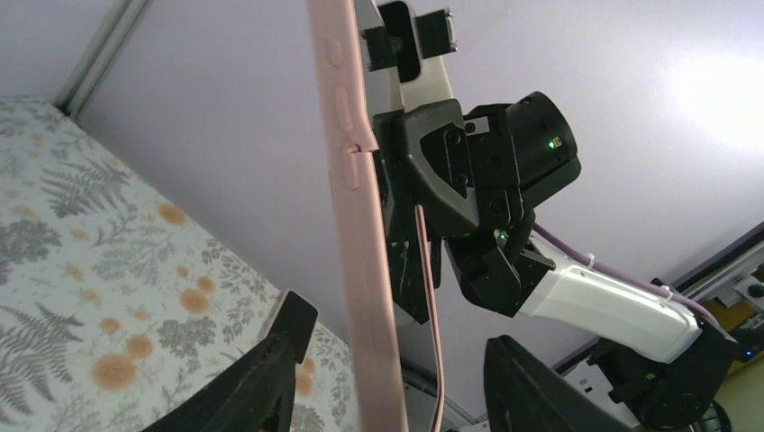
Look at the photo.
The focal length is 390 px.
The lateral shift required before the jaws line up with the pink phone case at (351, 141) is 0.4 inches left.
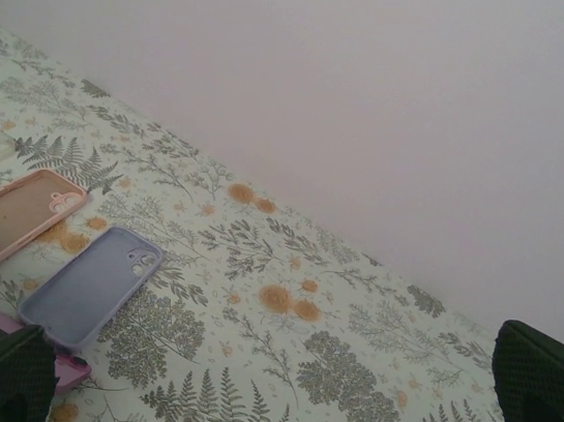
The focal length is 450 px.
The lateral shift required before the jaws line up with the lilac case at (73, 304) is 8.2 inches left.
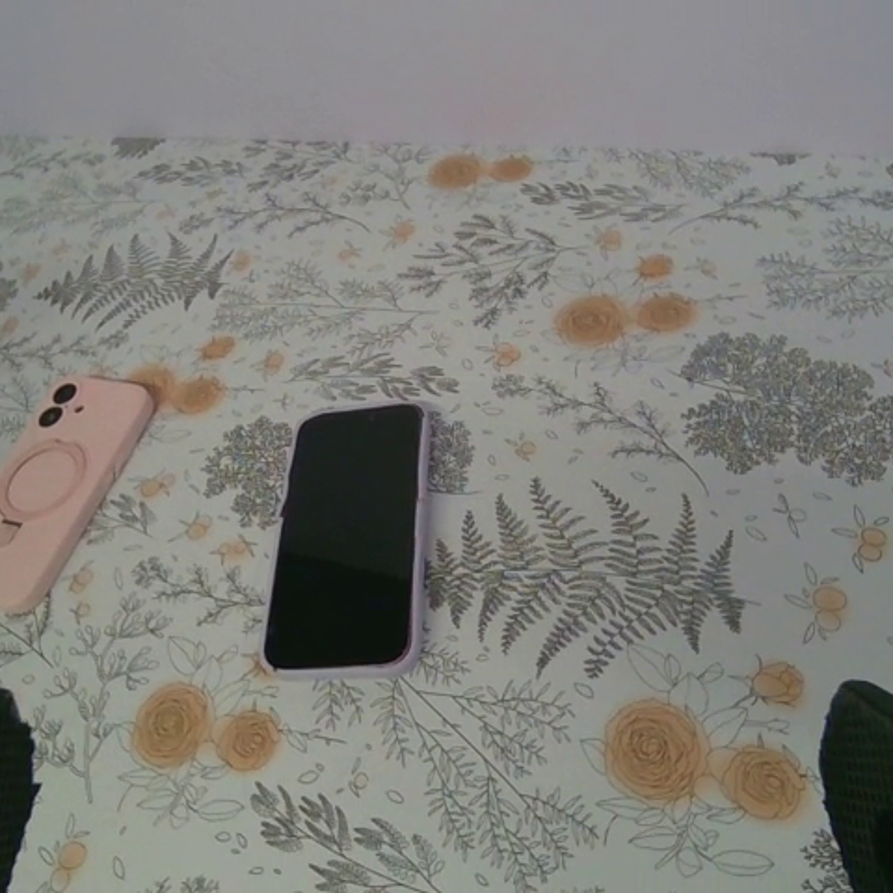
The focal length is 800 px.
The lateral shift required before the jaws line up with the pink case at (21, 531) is 9.1 inches left.
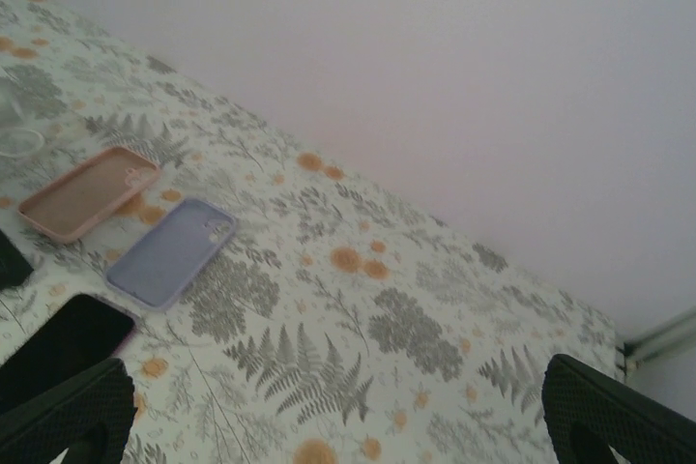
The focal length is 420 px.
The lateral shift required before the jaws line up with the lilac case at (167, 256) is 7.8 inches left.
